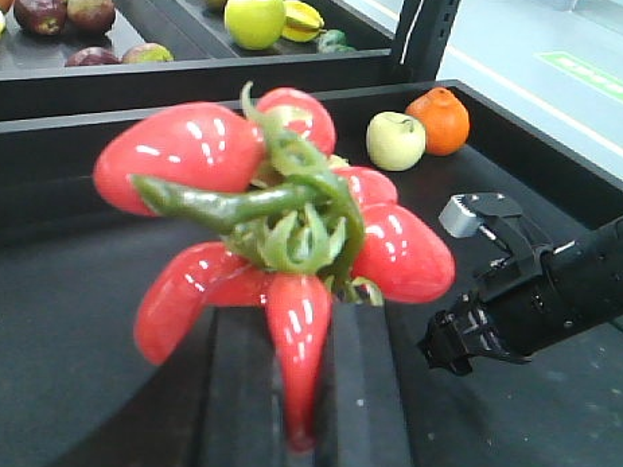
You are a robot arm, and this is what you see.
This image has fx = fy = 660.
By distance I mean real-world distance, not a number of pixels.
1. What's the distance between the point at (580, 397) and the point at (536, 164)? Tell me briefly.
Looks like 399mm.
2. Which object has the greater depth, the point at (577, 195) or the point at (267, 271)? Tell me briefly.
Looks like the point at (577, 195).
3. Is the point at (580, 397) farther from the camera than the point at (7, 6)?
No
